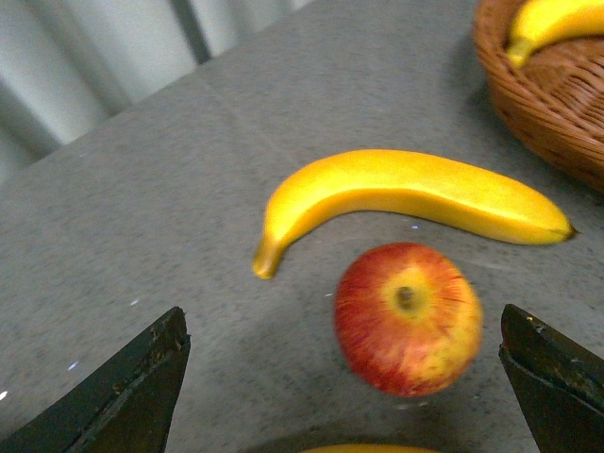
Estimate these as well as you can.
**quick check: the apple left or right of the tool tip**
right

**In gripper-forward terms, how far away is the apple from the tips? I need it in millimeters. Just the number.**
45

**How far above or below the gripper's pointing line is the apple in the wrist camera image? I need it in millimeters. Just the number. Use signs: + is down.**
43

